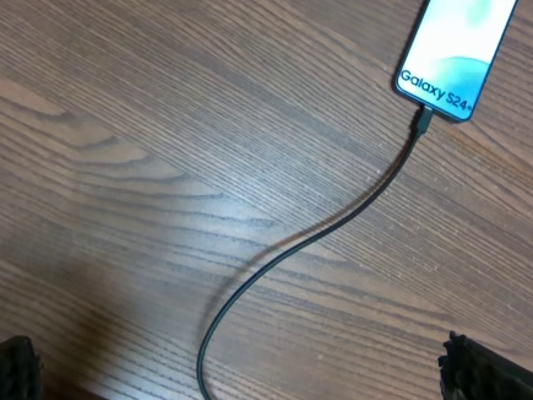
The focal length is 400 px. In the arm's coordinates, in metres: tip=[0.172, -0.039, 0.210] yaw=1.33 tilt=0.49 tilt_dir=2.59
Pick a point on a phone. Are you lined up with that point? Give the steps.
Phone: pixel (462, 28)
Spot straight below the gripper: (181, 265)
Gap right in the picture ≈ 0.235 m
Gap up in the picture ≈ 0.202 m
Picture right, in the arm's axes = (cos(yaw), sin(yaw)) = (cos(1.33), sin(1.33)) = (0.238, 0.971)
Picture up, in the arm's axes = (-sin(yaw), cos(yaw)) = (-0.971, 0.238)
Move = gap right * picture right + gap up * picture up = 0.235 * (0.238, 0.971) + 0.202 * (-0.971, 0.238) = (-0.140, 0.276) m
Target = tip + move = (0.172, -0.039) + (-0.140, 0.276) = (0.032, 0.237) m
Length of the move = sqrt((-0.140)^2 + 0.276^2) = 0.309 m
Lined up (within 0.02 m)? 0.309 >= 0.02, so no
